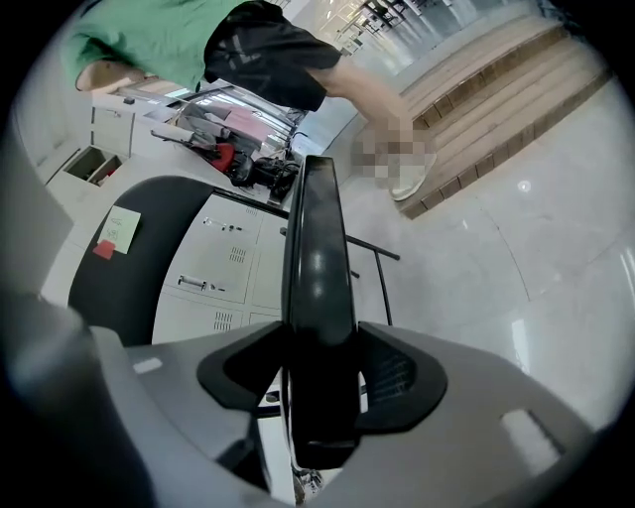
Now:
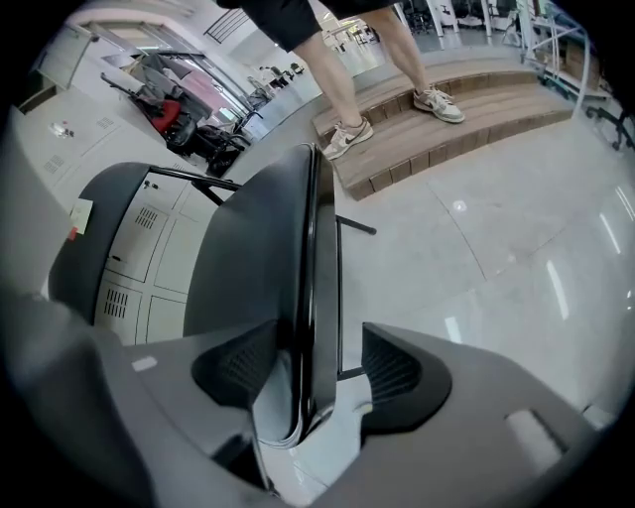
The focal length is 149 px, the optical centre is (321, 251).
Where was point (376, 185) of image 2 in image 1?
[428, 203]
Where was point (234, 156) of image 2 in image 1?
[291, 180]
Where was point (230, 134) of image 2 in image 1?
[283, 161]
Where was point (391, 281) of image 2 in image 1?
[442, 298]
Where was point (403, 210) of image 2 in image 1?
[454, 229]
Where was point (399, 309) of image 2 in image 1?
[447, 324]
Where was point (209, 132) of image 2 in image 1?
[265, 164]
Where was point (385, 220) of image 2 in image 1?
[437, 240]
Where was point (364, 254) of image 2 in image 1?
[419, 272]
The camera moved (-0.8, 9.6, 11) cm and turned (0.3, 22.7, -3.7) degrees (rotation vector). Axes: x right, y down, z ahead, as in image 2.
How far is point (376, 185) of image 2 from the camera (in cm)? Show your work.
Same point in image 1: (428, 203)
Lens distortion: too large to triangulate
Depth ≈ 55.2 cm
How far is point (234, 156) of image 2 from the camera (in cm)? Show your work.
Same point in image 1: (291, 180)
Lens distortion: too large to triangulate
Depth ≈ 109.1 cm
